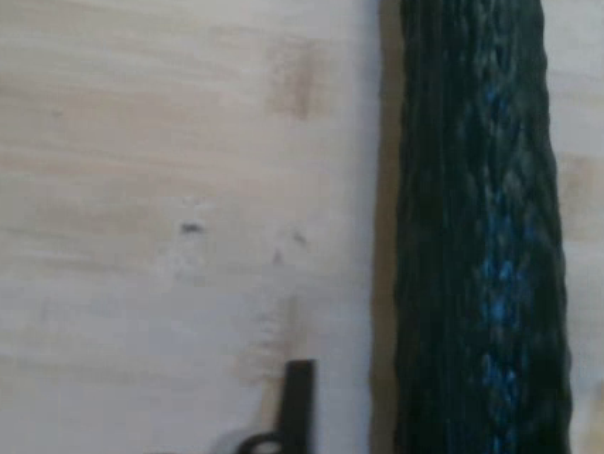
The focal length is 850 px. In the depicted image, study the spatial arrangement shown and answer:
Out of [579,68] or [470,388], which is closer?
[470,388]

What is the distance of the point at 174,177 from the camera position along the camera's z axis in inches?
8.84

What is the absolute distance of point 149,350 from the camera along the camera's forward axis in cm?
21.3

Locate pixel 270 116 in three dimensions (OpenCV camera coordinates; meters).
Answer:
(-0.008, -0.030, 0.230)

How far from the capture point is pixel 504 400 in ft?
0.563

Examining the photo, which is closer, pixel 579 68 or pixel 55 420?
pixel 55 420

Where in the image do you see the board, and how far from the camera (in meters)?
[89, 185], 0.223 meters

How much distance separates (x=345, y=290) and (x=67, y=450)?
7.8cm

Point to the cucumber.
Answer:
(484, 185)

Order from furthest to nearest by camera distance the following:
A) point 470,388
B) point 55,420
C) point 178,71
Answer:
point 178,71 → point 55,420 → point 470,388

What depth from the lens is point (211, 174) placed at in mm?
225

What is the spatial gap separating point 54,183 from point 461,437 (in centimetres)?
12.1

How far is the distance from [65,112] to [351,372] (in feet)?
0.330

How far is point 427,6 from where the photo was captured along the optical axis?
206 millimetres

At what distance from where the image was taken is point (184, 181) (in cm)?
22.4

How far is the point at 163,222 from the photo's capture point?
8.72 inches

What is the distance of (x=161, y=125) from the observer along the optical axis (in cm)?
22.8

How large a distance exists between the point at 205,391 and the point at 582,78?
0.434 ft

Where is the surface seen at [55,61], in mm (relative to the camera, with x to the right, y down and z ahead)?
(-65, -44, 231)
